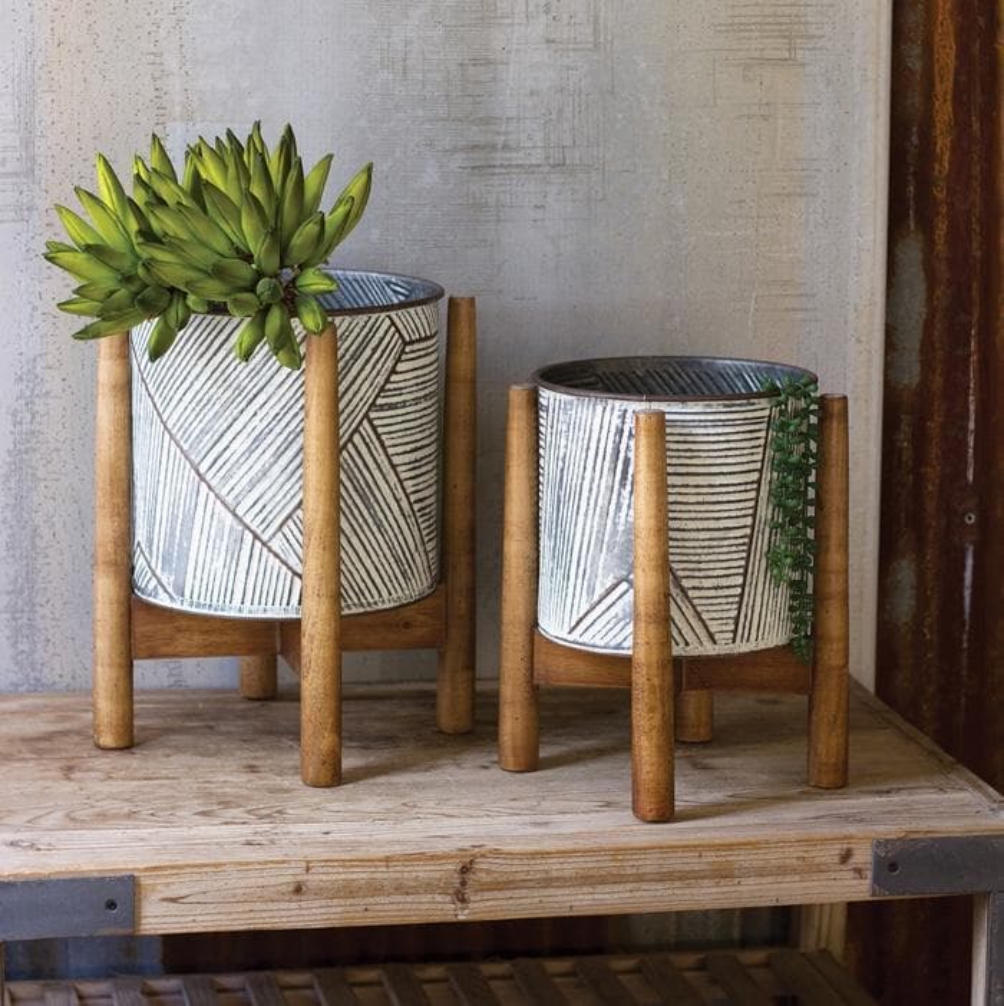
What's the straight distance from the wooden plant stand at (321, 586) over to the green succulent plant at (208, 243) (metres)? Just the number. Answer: 0.28
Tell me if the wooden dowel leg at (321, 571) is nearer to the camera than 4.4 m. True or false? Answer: true
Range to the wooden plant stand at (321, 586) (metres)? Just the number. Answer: 2.08
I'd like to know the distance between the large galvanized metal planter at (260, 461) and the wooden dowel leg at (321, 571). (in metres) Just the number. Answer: 0.10
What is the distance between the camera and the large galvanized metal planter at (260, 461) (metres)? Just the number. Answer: 2.09
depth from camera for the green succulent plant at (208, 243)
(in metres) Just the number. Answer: 2.01
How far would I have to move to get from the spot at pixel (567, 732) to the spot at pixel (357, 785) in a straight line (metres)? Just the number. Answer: 0.24
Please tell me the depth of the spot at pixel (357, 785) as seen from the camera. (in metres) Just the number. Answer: 2.14
